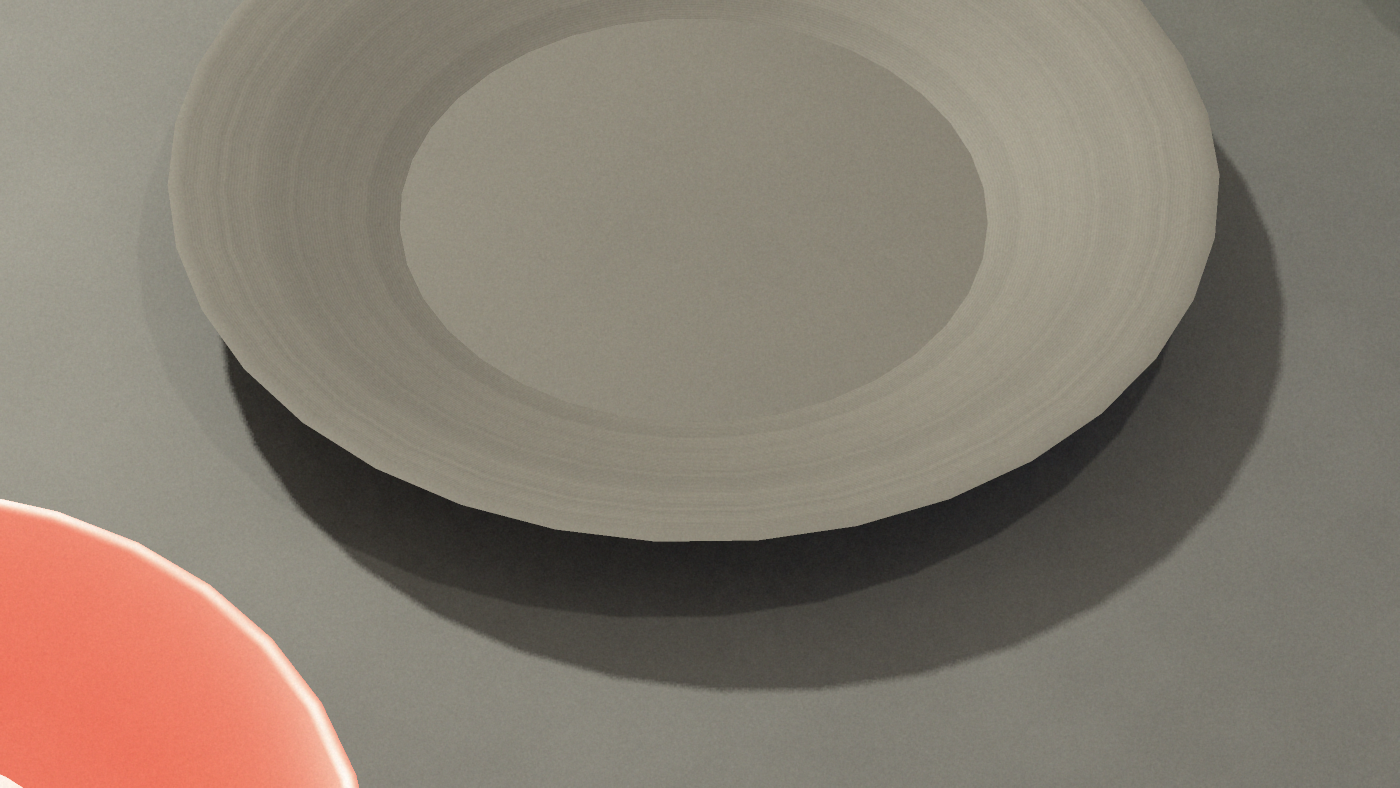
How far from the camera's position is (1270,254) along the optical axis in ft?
2.260

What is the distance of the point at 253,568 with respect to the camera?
2.066 feet

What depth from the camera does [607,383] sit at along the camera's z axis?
65.7 centimetres

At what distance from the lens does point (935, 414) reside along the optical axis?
0.642 m

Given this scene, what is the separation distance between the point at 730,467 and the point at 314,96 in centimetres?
13.0

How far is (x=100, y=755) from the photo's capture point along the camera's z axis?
1.933 feet

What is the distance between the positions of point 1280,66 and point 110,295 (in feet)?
0.813

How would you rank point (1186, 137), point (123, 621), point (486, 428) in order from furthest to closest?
1. point (1186, 137)
2. point (486, 428)
3. point (123, 621)

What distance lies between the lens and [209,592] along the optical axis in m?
0.593

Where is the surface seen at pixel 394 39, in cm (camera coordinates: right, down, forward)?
(-6.3, -7.3, 71.5)

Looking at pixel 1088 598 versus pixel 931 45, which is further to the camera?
pixel 931 45

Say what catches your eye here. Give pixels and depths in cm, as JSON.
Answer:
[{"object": "plate", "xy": [694, 243], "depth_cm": 68.4}]

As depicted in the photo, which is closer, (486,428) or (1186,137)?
(486,428)

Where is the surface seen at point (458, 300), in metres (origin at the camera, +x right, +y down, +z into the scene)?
(-0.047, -0.018, 0.672)

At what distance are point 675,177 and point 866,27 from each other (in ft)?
0.195

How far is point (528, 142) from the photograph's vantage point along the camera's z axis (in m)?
0.704

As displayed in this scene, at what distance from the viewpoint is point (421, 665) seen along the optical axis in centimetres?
61.4

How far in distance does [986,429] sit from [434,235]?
123 mm
